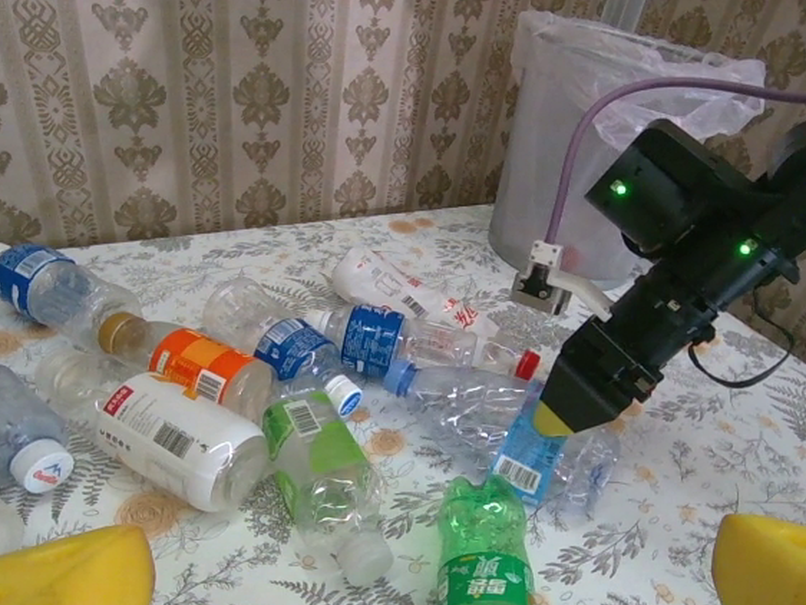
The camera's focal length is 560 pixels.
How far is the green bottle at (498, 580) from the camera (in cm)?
33.7
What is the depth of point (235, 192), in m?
0.70
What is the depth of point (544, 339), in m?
0.64
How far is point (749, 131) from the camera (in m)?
0.76
